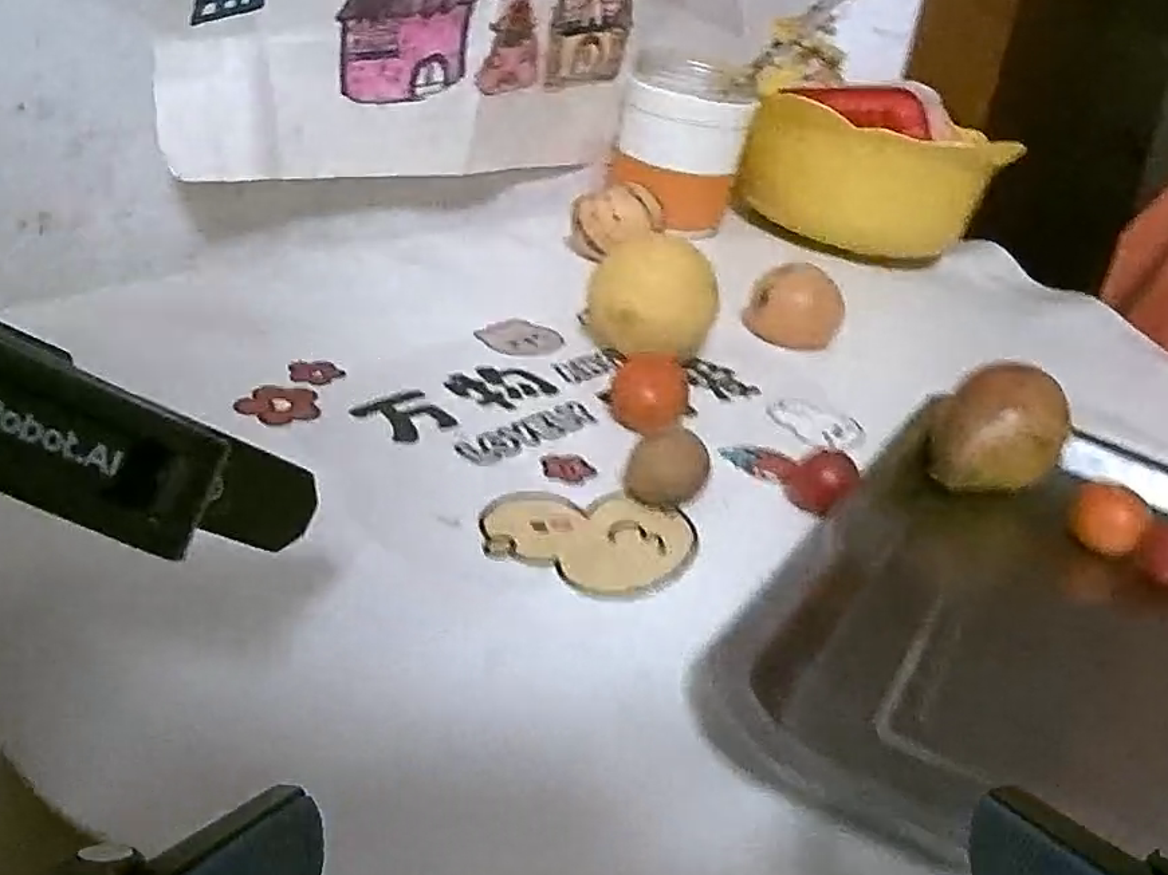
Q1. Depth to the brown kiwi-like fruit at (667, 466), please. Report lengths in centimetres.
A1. From the viewpoint of this photo, the brown kiwi-like fruit at (667, 466) is 32.5 cm away.

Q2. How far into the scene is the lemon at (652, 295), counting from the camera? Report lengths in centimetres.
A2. From the viewpoint of this photo, the lemon at (652, 295) is 40.3 cm away.

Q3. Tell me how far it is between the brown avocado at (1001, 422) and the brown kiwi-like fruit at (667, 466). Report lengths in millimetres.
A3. The brown kiwi-like fruit at (667, 466) lies at a distance from the brown avocado at (1001, 422) of about 139 mm.

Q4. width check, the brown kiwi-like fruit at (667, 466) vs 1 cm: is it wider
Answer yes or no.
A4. Yes.

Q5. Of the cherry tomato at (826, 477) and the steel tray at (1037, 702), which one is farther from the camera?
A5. Looking at the steel tray at (1037, 702) and the cherry tomato at (826, 477), the one further back is the cherry tomato.

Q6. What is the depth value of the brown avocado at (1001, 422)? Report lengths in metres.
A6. The estimated depth of the brown avocado at (1001, 422) from the camera is 0.369 m.

